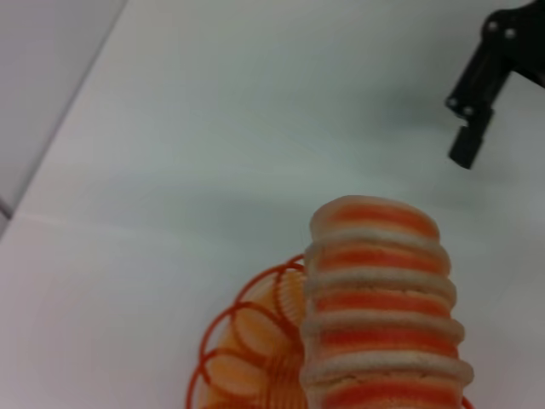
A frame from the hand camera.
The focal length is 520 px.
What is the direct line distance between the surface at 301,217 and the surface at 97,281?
Around 149 millimetres
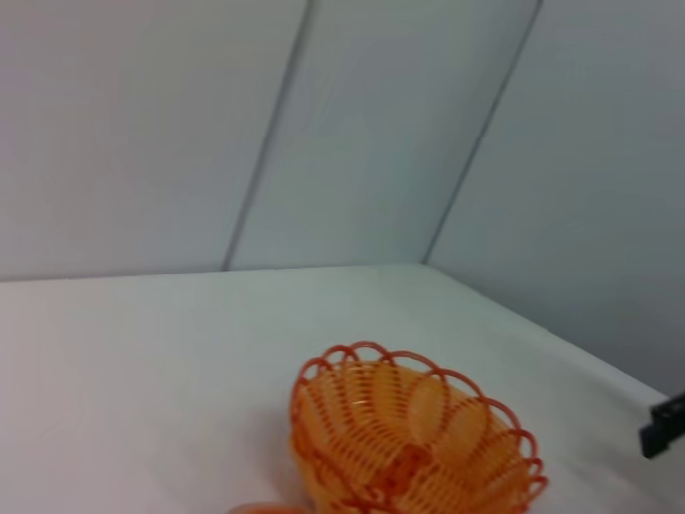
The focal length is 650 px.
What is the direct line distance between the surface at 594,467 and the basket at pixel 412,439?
Around 187 millimetres
